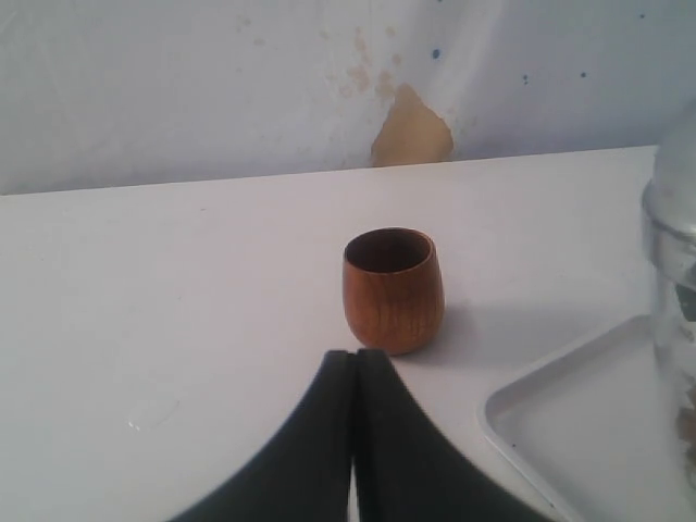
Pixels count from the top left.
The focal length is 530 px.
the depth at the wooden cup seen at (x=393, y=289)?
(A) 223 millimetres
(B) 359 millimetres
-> (B) 359 millimetres
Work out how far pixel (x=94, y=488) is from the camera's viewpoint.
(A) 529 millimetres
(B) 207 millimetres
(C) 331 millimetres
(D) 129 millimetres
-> (C) 331 millimetres
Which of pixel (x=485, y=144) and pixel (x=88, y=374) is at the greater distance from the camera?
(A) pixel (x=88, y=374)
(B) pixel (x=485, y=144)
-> (B) pixel (x=485, y=144)
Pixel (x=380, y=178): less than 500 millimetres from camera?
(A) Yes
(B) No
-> (B) No
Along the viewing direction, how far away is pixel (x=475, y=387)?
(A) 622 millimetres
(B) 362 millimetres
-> (B) 362 millimetres
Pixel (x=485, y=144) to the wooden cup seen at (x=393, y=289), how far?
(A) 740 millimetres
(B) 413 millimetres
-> (B) 413 millimetres
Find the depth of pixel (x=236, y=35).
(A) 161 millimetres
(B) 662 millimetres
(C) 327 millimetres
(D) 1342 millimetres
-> (B) 662 millimetres
